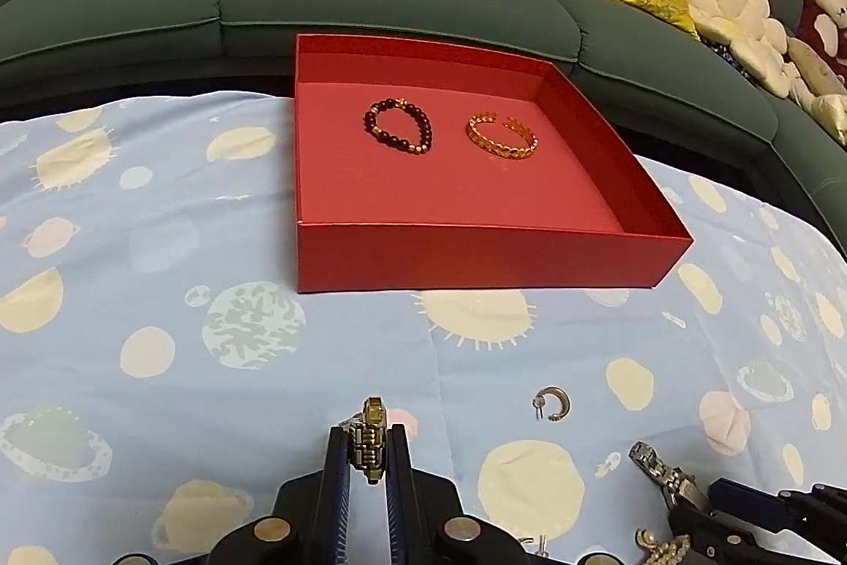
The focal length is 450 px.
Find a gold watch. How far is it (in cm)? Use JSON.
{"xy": [369, 443], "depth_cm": 12.0}
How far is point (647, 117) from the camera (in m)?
0.822
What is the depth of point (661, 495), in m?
0.190
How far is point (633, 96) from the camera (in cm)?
76.4
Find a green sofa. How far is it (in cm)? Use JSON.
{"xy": [223, 6], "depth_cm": 64.5}
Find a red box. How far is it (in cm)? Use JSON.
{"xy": [479, 255], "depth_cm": 22.1}
